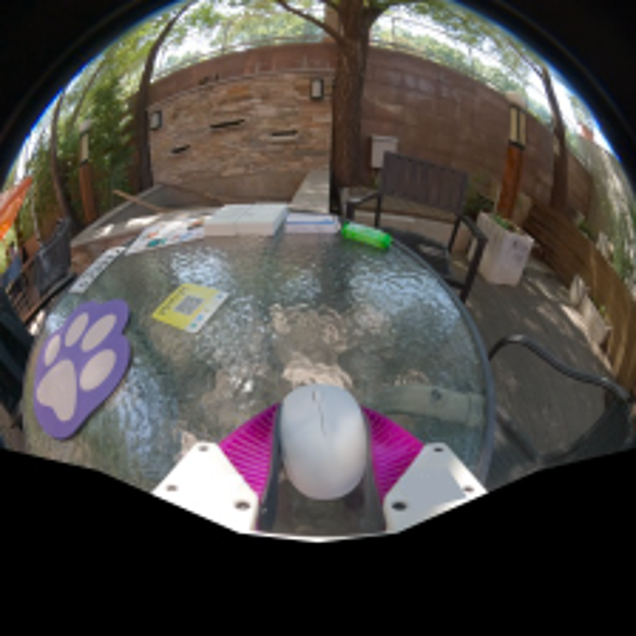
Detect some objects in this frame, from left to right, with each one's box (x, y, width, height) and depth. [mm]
1. yellow card: [153, 284, 74, 48]; 296 mm
2. white book: [204, 204, 83, 32]; 453 mm
3. green bottle: [341, 221, 51, 29]; 438 mm
4. metal patio chair: [346, 153, 142, 148]; 1091 mm
5. white planter: [477, 213, 57, 74]; 1557 mm

